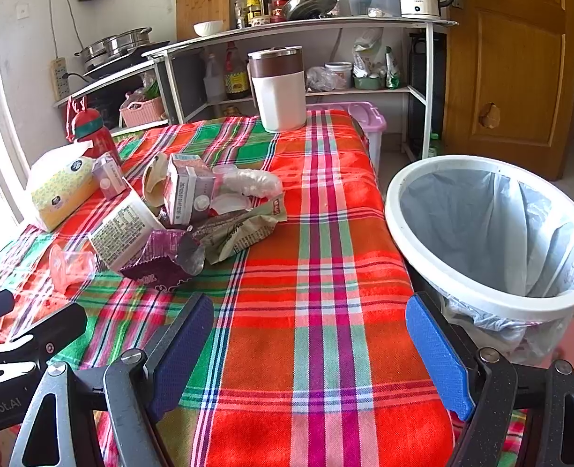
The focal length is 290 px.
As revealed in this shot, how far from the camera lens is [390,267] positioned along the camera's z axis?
0.20 metres

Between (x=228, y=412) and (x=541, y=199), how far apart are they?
1.278 ft

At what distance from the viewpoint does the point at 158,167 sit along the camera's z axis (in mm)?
317

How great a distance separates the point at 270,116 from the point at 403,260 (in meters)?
0.33

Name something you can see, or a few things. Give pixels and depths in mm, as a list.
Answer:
- lined white bin [492,235]: 312 mm

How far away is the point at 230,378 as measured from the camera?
0.15 m

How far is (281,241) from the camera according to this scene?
0.24 meters

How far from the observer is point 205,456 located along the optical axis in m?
0.11

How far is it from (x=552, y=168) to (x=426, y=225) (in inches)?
55.89

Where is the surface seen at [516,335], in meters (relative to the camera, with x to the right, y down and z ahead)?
(0.166, 0.078, 0.152)

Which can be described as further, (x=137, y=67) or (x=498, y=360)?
(x=137, y=67)

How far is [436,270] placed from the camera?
0.596 feet

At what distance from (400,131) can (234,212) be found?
135.9 centimetres

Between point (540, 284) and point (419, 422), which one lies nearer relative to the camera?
point (419, 422)

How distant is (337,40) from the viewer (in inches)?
46.16

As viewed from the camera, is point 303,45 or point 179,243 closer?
point 179,243

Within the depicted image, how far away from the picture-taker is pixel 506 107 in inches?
35.77

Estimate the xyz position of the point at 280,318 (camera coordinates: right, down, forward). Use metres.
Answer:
(-0.004, 0.055, 0.181)
